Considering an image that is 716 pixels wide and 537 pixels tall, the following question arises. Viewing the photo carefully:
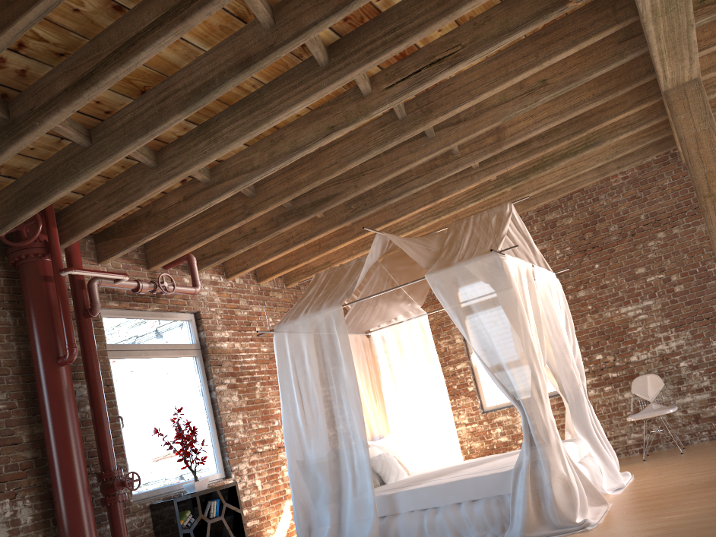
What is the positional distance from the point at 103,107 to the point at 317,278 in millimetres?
2846

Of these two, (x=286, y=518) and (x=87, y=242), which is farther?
(x=286, y=518)

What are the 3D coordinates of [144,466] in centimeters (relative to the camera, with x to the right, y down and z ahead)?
(-195, 182, 612)

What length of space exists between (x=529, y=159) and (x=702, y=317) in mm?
2816

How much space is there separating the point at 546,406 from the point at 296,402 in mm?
2155

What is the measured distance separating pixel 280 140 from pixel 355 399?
219 centimetres

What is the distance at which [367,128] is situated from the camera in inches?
226

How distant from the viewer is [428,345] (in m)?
7.27

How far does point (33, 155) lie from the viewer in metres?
4.89

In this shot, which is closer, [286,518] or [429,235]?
[429,235]

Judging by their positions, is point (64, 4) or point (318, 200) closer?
point (64, 4)

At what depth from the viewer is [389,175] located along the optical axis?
20.6 ft

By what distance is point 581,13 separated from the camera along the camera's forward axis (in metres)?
4.93

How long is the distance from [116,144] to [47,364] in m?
1.85

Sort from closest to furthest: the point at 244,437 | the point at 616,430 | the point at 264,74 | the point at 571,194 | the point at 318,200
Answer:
the point at 264,74 → the point at 318,200 → the point at 244,437 → the point at 616,430 → the point at 571,194

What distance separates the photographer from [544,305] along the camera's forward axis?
5.95 m

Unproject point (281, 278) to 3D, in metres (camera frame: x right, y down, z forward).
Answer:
(-1.00, 0.14, 8.87)

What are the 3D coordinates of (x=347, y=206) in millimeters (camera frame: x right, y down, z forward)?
(-107, -651, 7150)

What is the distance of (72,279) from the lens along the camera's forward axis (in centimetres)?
580

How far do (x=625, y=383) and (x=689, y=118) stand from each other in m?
3.59

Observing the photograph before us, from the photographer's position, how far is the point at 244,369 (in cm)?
762

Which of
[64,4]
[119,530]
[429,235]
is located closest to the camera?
[64,4]

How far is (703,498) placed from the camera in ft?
14.8
